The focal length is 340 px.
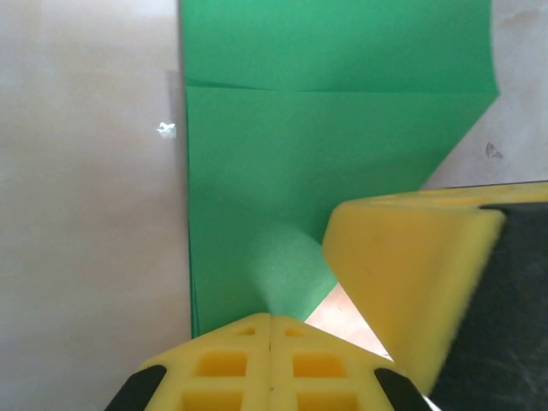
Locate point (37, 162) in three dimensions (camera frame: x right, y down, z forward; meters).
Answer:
(-0.043, -0.009, 0.062)

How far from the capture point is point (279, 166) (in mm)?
86

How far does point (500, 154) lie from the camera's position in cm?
13.0

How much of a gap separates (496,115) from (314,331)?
10.7 centimetres

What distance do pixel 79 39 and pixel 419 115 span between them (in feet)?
0.305

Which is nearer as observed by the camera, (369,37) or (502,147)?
(369,37)

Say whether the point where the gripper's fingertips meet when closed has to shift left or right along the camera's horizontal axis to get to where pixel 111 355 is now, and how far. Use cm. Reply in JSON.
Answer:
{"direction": "left", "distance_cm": 3.7}

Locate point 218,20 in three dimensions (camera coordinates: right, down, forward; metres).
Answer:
(-0.011, -0.040, 0.072)

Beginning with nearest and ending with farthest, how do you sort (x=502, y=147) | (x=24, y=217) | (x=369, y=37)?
(x=24, y=217)
(x=369, y=37)
(x=502, y=147)

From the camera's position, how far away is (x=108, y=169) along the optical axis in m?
0.068

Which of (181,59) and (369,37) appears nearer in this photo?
(181,59)

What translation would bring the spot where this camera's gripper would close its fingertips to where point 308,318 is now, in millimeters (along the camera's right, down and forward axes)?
(11, -1, 8)

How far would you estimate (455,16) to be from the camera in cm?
10.3

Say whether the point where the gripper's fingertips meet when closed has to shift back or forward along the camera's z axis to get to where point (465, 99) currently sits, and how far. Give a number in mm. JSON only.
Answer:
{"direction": "forward", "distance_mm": 20}

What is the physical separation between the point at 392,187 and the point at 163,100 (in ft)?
0.236

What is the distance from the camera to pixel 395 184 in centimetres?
10.5

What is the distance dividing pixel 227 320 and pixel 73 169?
0.051m

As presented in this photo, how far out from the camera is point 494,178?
5.19 inches

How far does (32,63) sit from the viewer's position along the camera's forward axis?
5.9cm

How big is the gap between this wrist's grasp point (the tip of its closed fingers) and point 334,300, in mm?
24

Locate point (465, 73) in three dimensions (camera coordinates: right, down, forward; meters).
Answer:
(0.066, -0.045, 0.111)

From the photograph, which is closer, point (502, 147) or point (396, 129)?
point (396, 129)

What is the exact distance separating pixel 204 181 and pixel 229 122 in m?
0.015

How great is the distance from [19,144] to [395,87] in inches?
3.69

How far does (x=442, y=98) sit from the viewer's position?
0.108m

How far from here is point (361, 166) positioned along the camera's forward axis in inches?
3.86

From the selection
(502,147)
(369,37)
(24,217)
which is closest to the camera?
(24,217)
